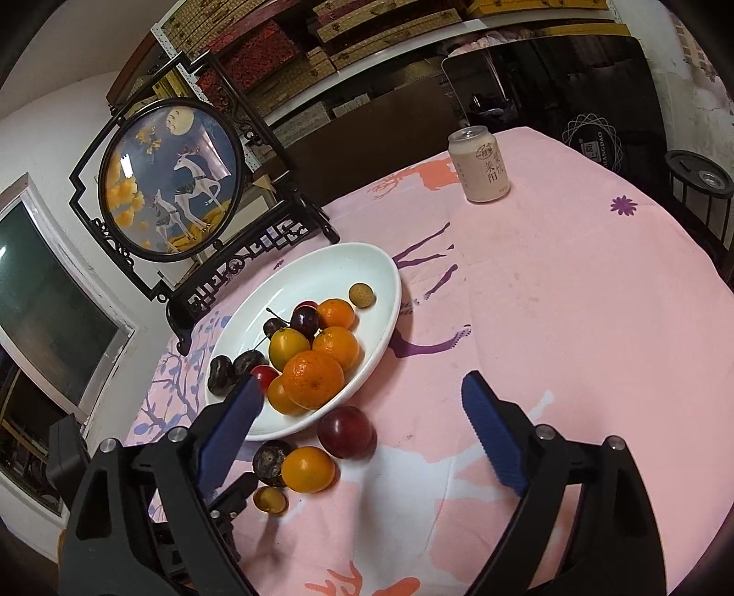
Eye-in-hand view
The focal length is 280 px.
In this picture, how far from the camera is the spot at pixel (280,443)?
[A] 1.8 inches [B] 8.1 inches [C] 0.8 inches [D] 3.8 inches
B
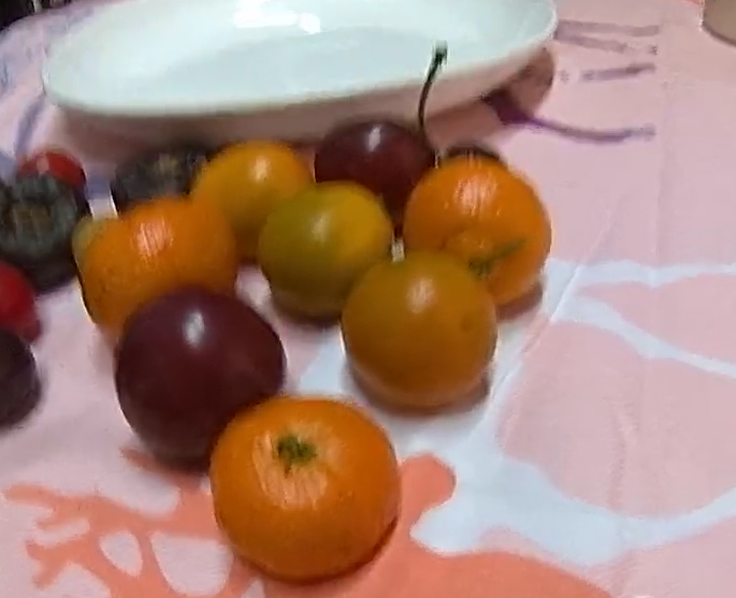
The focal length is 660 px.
In this picture, how far from the camera is the spot at pixel (160,154)?
[A] 9.2 inches [B] 82.7 inches [C] 39.7 inches [D] 19.1 inches
A
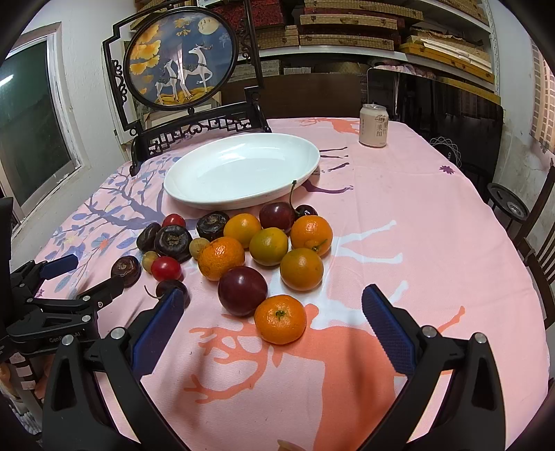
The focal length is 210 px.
In this picture, how far from the camera is the spot at pixel (128,253)?
[A] 9.4 inches [B] 6.4 inches [C] 4.3 inches
A
